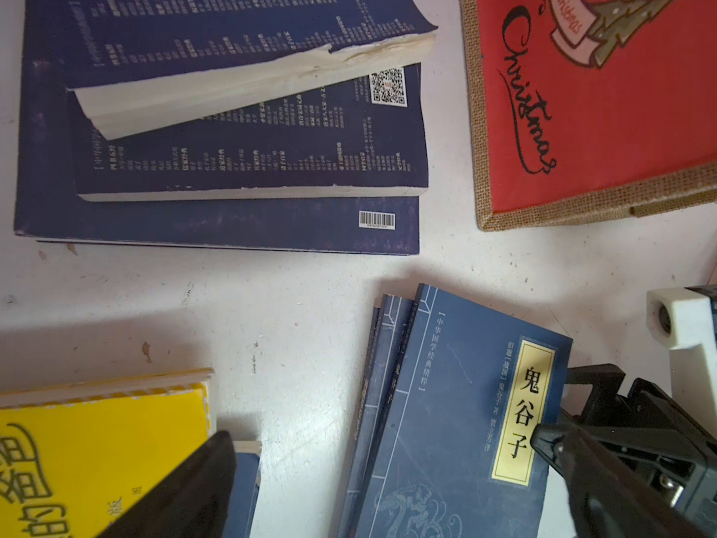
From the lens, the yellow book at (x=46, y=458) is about 13.9 cm away.
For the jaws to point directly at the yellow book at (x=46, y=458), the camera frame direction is down.
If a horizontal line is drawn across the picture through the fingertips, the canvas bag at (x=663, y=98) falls above it.
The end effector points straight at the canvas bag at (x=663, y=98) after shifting 13.1 cm to the right and 8.1 cm up.
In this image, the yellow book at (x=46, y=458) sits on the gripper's left.
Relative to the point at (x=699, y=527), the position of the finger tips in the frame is higher.
